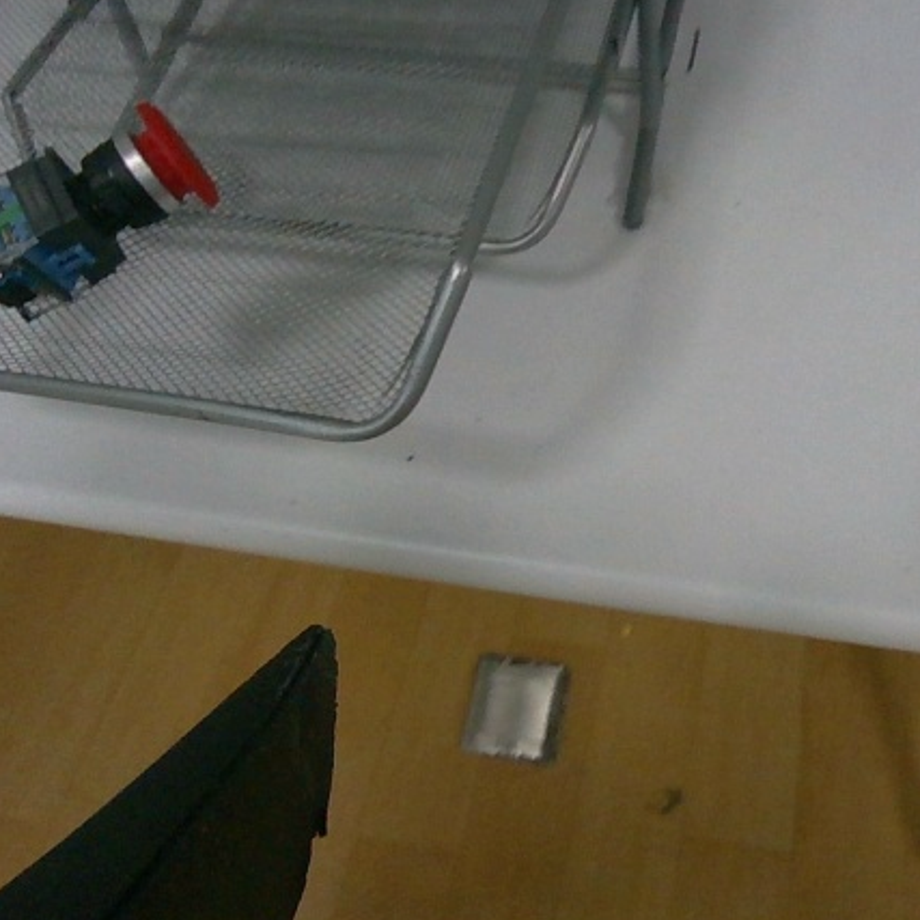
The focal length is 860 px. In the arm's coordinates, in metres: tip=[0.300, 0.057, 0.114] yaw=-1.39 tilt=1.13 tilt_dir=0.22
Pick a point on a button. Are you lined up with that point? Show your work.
Button: pixel (76, 201)
Going straight down, the gripper lands at: (651, 874)
Gap right in the picture ≈ -0.182 m
Gap up in the picture ≈ 0.181 m
Picture right, in the arm's axes = (cos(yaw), sin(yaw)) = (cos(-1.39), sin(-1.39)) = (0.180, -0.984)
Picture up, in the arm's axes = (-sin(yaw), cos(yaw)) = (0.984, 0.180)
Move = gap right × picture right + gap up × picture up = -0.182 × (0.180, -0.984) + 0.181 × (0.984, 0.180) = (0.145, 0.212) m
Goal = tip + move = (0.300, 0.057) + (0.145, 0.212) = (0.445, 0.269) m
Length of the move = √(0.145² + 0.212²) = 0.257 m
Lined up (within 0.02 m)? 0.257 ≥ 0.02, so no
